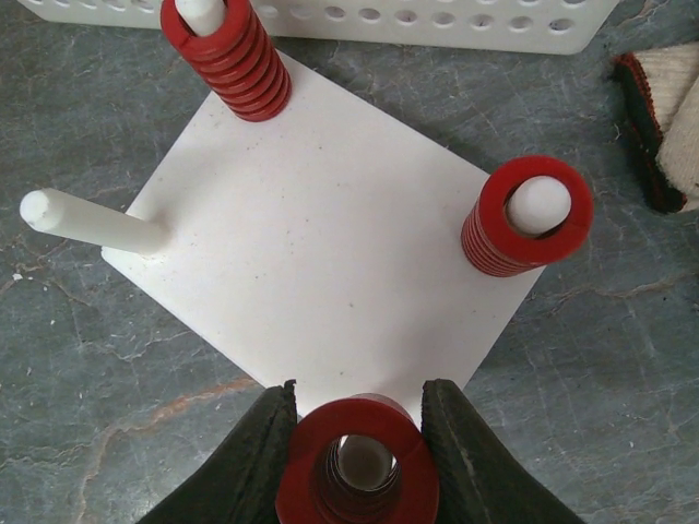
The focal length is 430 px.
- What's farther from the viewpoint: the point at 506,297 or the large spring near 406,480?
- The point at 506,297.
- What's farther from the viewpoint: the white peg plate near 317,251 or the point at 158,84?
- The point at 158,84.
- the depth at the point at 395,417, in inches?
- Approx. 3.4 in.
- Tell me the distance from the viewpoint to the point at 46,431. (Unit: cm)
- Approx. 19.5 cm.
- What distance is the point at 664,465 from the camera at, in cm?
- Approx. 15.8 cm.
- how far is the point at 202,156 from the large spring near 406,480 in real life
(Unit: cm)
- Approx. 15.3 cm.
